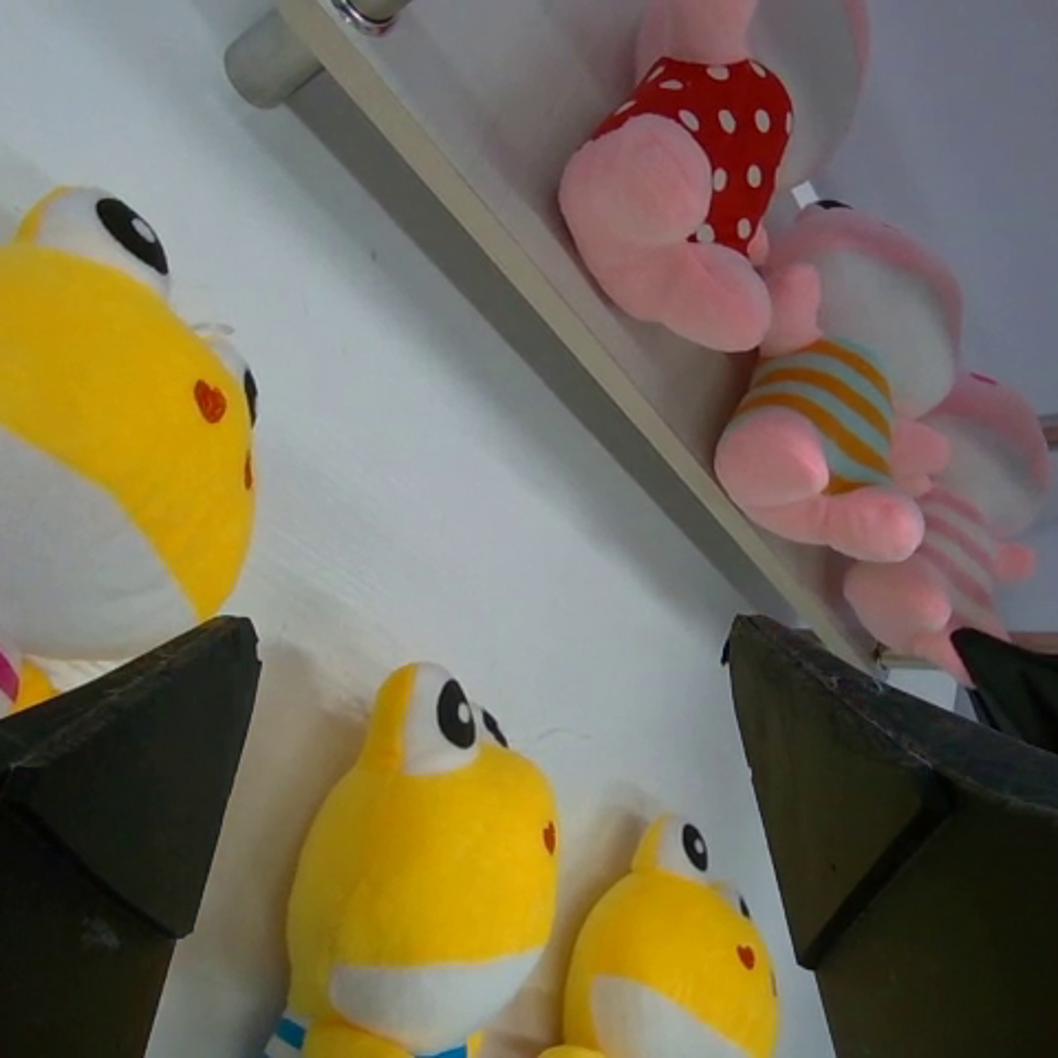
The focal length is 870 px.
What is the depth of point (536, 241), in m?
0.32
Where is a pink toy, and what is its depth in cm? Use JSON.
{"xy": [992, 486], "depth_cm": 47.0}
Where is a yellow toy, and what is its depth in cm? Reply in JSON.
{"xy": [419, 915], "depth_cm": 25.1}
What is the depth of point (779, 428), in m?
0.35
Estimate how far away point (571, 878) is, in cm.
41.3
